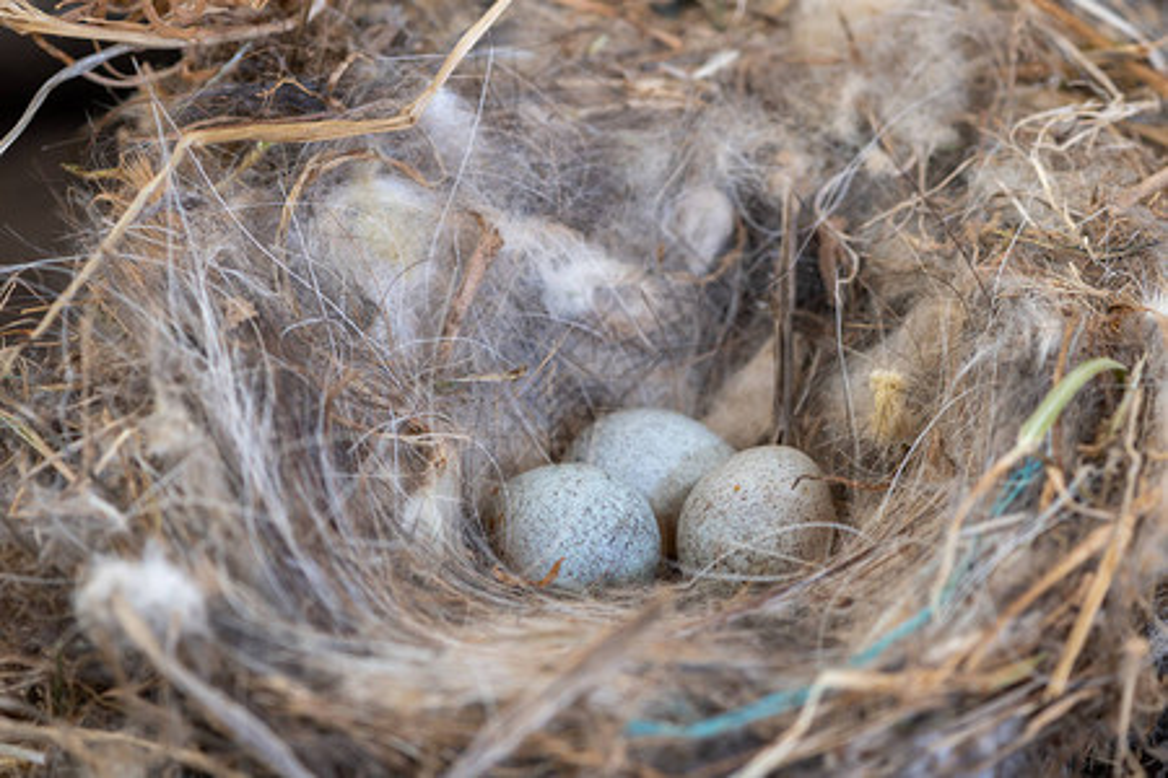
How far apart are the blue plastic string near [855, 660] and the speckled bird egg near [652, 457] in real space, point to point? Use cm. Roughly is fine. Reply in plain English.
A string stretched from the blue plastic string near [855, 660] to the speckled bird egg near [652, 457] would measure 6 centimeters.
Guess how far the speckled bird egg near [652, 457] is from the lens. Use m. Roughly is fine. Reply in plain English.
Measured from the camera, the speckled bird egg near [652, 457] is 0.21 meters away.
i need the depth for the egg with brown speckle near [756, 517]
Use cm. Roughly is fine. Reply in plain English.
In camera coordinates, the egg with brown speckle near [756, 517] has a depth of 20 centimeters.
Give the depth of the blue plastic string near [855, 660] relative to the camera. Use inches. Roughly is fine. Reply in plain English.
The range from the camera to the blue plastic string near [855, 660] is 6 inches.
